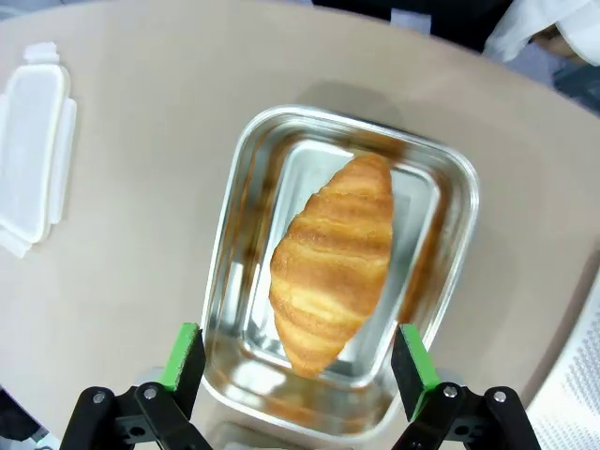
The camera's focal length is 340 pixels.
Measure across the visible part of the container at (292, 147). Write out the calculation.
Real span ~ 12.1 cm
Edge pixels: (214, 244), (446, 309)
Span in the image = sqrt((446 - 214)**2 + (309 - 244)**2) = 241 px
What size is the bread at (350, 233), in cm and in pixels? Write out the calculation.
Real span ~ 11.3 cm
Edge pixels: (284, 346), (388, 171)
Span in the image = sqrt((388 - 284)**2 + (346 - 171)**2) = 204 px
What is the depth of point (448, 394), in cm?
9.1
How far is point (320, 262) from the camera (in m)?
0.165
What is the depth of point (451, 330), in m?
0.213
